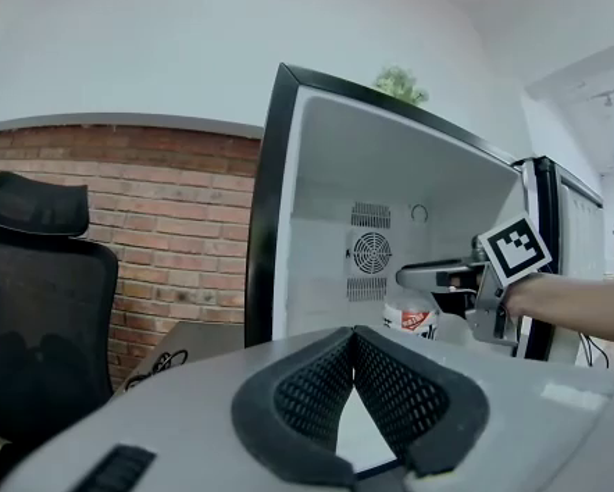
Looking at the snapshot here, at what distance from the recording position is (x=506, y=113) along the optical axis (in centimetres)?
75.0

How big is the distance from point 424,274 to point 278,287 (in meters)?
0.195

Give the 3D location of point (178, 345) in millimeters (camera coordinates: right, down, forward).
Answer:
(-379, 289, 572)

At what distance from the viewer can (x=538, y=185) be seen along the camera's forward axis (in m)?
0.203

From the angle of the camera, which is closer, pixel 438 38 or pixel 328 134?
pixel 328 134

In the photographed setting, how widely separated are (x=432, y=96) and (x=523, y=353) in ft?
3.586

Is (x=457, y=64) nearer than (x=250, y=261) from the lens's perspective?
No

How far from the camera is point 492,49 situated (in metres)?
0.757

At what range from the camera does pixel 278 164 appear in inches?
6.33

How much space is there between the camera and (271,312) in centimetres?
16.7

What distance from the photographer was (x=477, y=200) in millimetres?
316

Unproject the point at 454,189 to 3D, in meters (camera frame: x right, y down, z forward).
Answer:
(0.288, -0.107, 0.335)

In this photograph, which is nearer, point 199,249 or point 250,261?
point 250,261

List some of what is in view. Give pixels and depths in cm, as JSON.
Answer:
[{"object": "bottle", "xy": [409, 318], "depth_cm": 24.9}]

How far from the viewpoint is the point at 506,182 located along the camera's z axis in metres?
0.246

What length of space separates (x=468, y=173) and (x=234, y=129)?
729mm

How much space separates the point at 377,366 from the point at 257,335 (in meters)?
0.111

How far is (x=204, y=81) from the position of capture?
596mm
